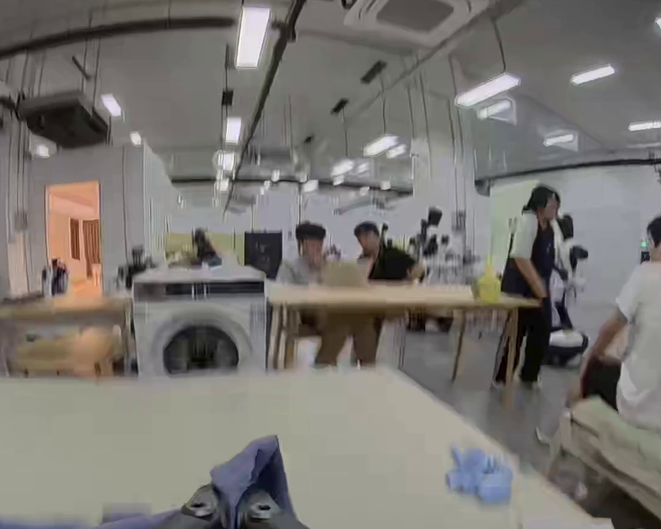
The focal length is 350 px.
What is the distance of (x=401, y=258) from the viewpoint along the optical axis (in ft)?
8.83

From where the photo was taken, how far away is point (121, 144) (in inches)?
211.96

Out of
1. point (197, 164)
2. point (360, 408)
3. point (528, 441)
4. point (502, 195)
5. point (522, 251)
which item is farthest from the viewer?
point (197, 164)

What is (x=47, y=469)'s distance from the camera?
0.39 meters

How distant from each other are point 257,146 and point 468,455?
7.99 m

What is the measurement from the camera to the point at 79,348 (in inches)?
59.63

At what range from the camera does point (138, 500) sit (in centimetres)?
38.7

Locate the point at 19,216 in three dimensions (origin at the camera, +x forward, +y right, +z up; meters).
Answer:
(4.395, -5.280, 1.184)

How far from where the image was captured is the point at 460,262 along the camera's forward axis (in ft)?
14.17

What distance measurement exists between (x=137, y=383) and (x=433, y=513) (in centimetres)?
86.5

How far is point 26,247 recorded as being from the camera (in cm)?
459.6

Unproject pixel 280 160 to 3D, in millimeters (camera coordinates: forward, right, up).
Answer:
(7947, -1066, 2440)

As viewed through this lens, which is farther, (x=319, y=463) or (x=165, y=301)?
(x=165, y=301)

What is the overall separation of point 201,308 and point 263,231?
6.64 m

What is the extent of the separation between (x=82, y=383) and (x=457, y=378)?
2694 mm

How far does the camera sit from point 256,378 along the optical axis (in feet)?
3.28

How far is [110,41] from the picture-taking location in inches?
186.39

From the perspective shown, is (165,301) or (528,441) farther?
(528,441)

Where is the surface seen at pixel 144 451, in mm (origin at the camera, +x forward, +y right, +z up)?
(529, -347, -356)

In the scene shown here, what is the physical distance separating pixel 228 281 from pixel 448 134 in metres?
6.37

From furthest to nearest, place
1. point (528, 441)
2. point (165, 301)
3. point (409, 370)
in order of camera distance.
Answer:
point (409, 370)
point (528, 441)
point (165, 301)

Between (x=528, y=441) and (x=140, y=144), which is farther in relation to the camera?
(x=140, y=144)

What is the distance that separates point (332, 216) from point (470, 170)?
3.31 meters
